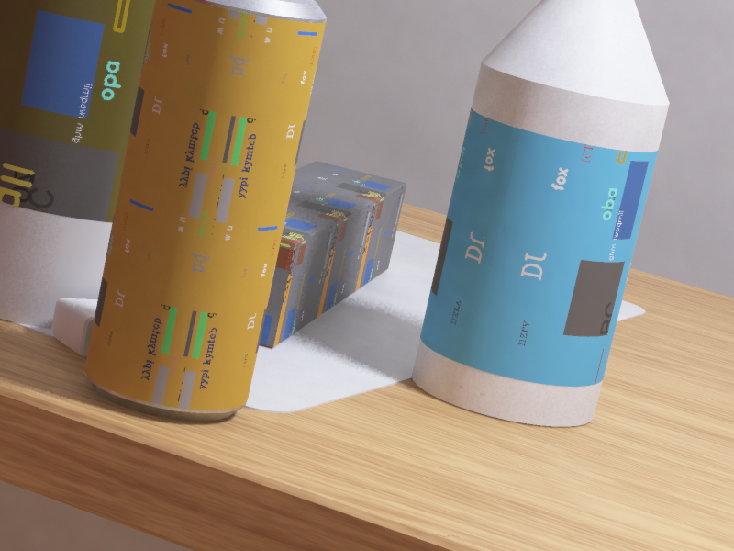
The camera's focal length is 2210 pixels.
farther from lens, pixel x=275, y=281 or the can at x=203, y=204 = pixel x=275, y=281
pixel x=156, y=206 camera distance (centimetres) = 67.3
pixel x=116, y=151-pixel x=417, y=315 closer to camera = pixel x=116, y=151
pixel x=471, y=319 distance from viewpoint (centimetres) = 77.2
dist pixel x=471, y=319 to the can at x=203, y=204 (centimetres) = 13.9
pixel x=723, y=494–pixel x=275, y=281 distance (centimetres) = 17.7
